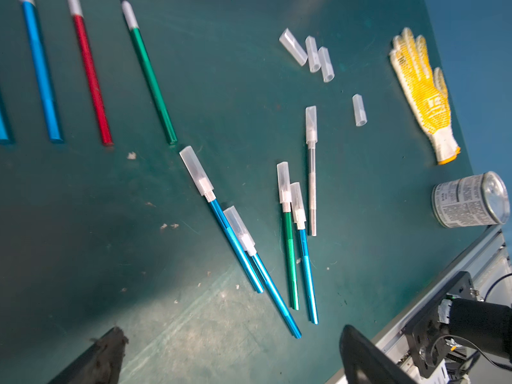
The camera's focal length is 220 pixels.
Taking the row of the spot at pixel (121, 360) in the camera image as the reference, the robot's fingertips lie above it.
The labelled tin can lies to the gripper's right.
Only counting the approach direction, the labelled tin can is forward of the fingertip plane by 8.6 in.
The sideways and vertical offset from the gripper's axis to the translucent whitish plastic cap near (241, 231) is 0.3 in to the right and 0.8 in down.
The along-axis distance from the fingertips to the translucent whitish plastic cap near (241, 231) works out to 4.0 in.
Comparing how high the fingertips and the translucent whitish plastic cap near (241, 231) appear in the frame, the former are lower.
